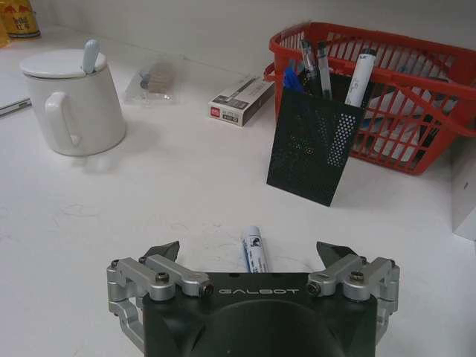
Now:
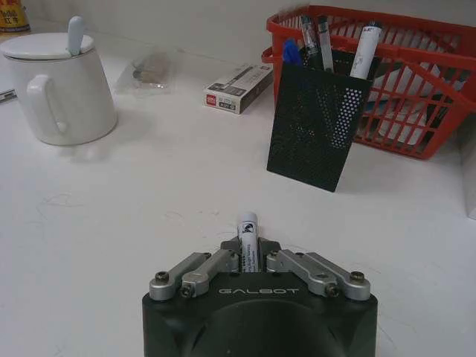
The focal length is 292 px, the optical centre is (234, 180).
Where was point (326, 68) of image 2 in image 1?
[324, 90]
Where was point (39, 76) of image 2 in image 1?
[56, 94]
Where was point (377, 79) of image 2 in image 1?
[373, 100]
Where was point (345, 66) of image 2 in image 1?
[342, 89]
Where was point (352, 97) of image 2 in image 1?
[347, 122]
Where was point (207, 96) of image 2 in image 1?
[212, 108]
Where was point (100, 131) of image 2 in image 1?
[110, 142]
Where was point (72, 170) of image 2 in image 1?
[84, 181]
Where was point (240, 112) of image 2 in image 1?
[243, 125]
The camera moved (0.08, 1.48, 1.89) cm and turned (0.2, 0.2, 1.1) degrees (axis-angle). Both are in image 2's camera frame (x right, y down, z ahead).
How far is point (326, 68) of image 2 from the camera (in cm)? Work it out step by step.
In image 1: (324, 90)
Lens distortion: small
With the camera's turn undone = (324, 90) rotated by (-0.2, -0.2, -1.1) degrees = (321, 90)
Shift in y = 90 - 68 = 22 px
Pixels from centre = 90 - 180 = -90 px
Depth = (focal length * move down - pixels from centre * move ahead) / shift = (292 * 1.48 - (-90) * 1.89) / 22 = (432.16 - (-170.1)) / 22 = 602.26 / 22 = 27.4 cm
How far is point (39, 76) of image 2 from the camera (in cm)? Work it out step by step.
In image 1: (56, 94)
Lens distortion: small
With the camera's turn undone = (56, 94) rotated by (-0.2, -0.2, -1.1) degrees = (53, 98)
Shift in y = 98 - 76 = 22 px
Pixels from centre = 98 - 180 = -82 px
Depth = (focal length * move down - pixels from centre * move ahead) / shift = (292 * 1.48 - (-82) * 1.89) / 22 = (432.16 - (-154.98)) / 22 = 587.14 / 22 = 26.7 cm
